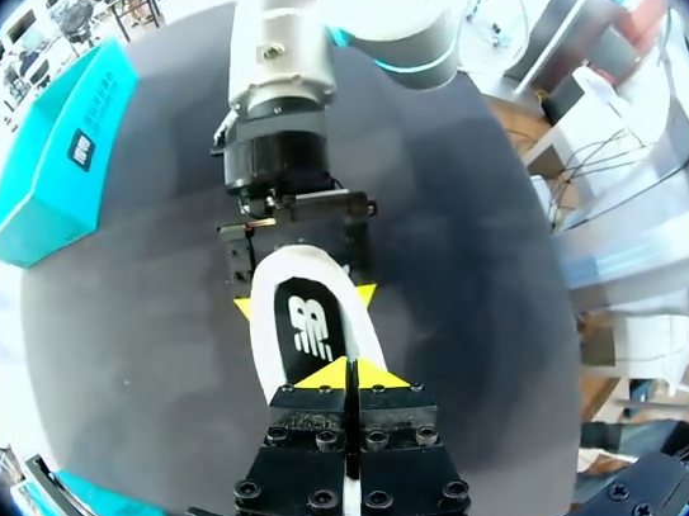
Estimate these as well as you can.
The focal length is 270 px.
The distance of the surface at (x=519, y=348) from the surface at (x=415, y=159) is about 26.9 cm.
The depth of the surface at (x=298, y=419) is 7.5 cm.
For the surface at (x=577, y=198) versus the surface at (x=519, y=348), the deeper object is the surface at (x=577, y=198).
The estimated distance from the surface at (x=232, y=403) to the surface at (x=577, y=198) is 120.9 cm.
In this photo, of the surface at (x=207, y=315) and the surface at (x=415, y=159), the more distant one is the surface at (x=415, y=159).
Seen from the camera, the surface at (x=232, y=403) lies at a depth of 23.3 cm.
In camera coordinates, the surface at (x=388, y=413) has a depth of 7.4 cm.
